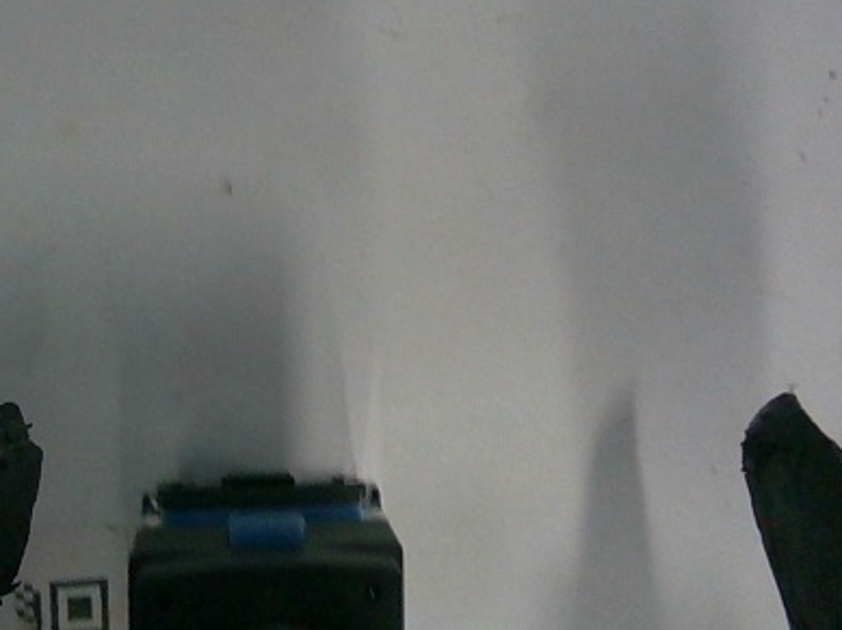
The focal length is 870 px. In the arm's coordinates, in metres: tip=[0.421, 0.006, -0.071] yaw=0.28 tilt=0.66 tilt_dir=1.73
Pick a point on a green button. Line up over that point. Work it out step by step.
Green button: pixel (267, 615)
Spot straight below the gripper: (362, 420)
Error right in the picture ≈ -0.014 m
Error up in the picture ≈ -0.019 m
Picture right, in the arm's axes = (cos(yaw), sin(yaw)) = (cos(0.28), sin(0.28)) = (0.961, 0.276)
Picture up, in the arm's axes = (-sin(yaw), cos(yaw)) = (-0.276, 0.961)
Move = error right × picture right + error up × picture up = -0.014 × (0.961, 0.276) + (-0.019) × (-0.276, 0.961) = (-0.008, -0.022) m
Target = tip + move = (0.421, 0.006) + (-0.008, -0.022) = (0.413, -0.016) m
Length of the move = √((-0.008)² + (-0.022)²) = 0.023 m
Lined up before the move (within 0.02 m)? 0.023 ≥ 0.02, so no
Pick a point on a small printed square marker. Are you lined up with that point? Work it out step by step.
Small printed square marker: pixel (74, 615)
Spot straight below the gripper: (362, 420)
Error right in the picture ≈ -0.039 m
Error up in the picture ≈ -0.026 m
Picture right, in the arm's axes = (cos(yaw), sin(yaw)) = (cos(0.28), sin(0.28)) = (0.961, 0.276)
Picture up, in the arm's axes = (-sin(yaw), cos(yaw)) = (-0.276, 0.961)
Move = error right × picture right + error up × picture up = -0.039 × (0.961, 0.276) + (-0.026) × (-0.276, 0.961) = (-0.030, -0.036) m
Target = tip + move = (0.421, 0.006) + (-0.030, -0.036) = (0.391, -0.030) m
Length of the move = √((-0.030)² + (-0.036)²) = 0.047 m
Lined up (within 0.02 m)? 0.047 ≥ 0.02, so no
